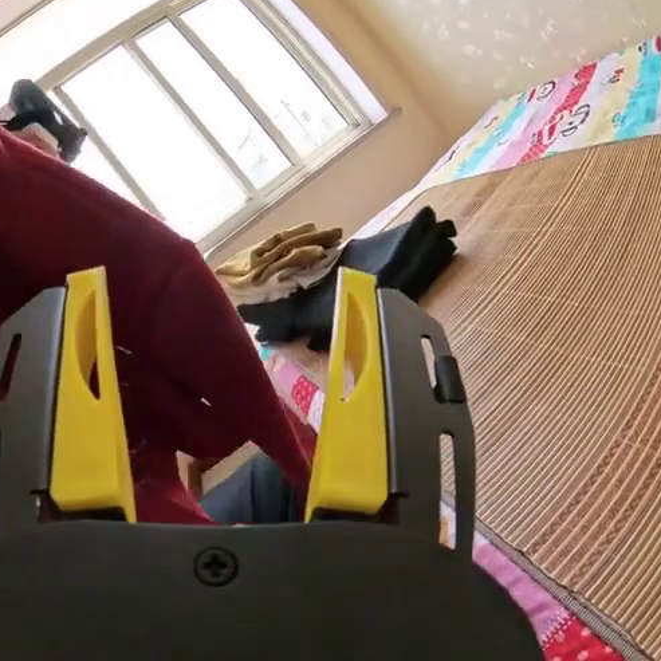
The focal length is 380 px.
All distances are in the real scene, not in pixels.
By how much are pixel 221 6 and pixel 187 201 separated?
139.0cm

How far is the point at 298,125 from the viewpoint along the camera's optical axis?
206.3cm

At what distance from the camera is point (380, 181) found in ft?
6.842

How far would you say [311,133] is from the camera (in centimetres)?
209.6

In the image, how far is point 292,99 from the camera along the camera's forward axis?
6.652ft

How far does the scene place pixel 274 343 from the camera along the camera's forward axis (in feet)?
3.881

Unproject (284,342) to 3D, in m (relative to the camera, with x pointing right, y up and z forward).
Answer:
(-0.136, -0.037, 1.143)

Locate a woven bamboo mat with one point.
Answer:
(645, 372)

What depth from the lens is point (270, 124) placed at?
1.995m

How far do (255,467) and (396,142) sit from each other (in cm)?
197.6

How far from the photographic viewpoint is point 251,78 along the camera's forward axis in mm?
1936

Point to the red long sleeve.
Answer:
(12, 251)

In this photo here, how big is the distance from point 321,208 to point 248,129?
2.141 ft

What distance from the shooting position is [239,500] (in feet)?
2.347

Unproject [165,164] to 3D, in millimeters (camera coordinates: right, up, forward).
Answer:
(-917, 960, 1880)
